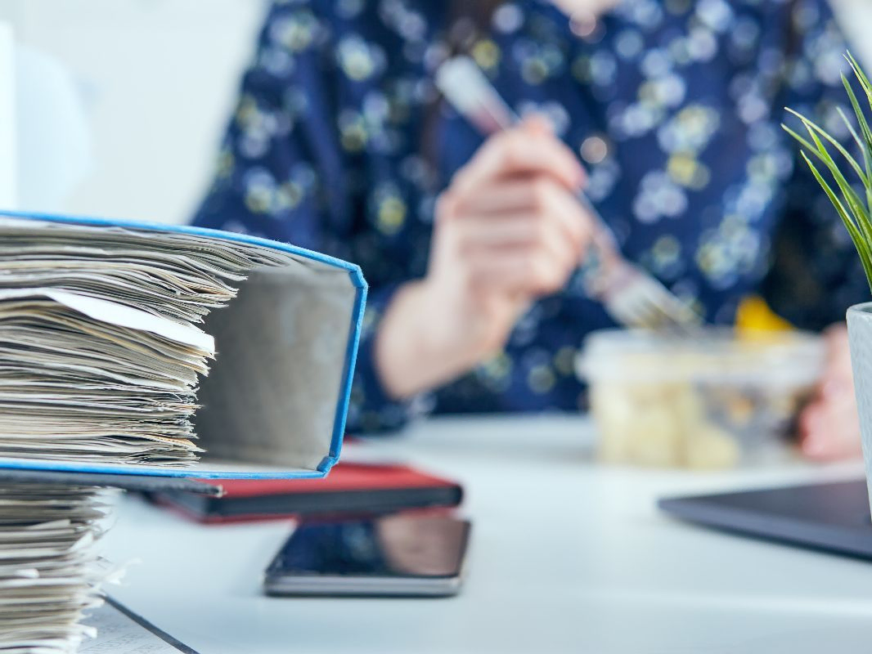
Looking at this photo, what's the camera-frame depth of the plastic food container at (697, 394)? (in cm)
About 75.2cm.
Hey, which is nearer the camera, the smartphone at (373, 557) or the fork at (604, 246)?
The smartphone.
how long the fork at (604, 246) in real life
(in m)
About 0.205m.
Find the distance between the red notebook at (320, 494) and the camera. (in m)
About 0.611m.
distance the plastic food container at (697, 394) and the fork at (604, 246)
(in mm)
About 163mm.
